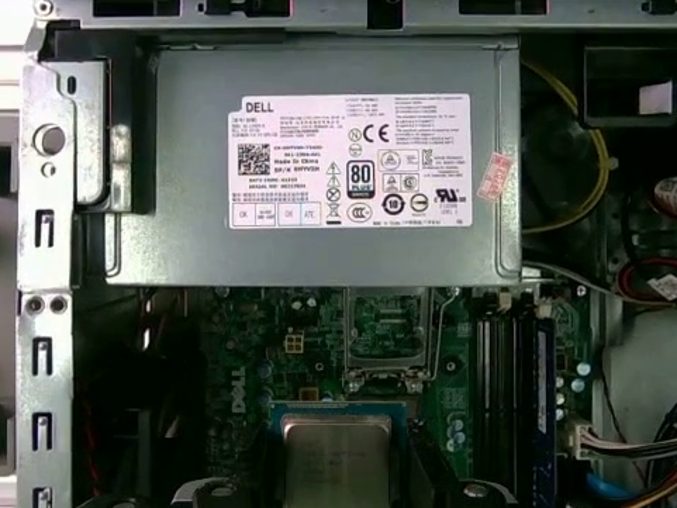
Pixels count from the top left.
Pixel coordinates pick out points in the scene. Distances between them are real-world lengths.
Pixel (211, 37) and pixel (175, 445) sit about 159 mm from each other.
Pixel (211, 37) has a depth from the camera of 169 mm.
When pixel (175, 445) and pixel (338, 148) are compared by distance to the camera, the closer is pixel (338, 148).
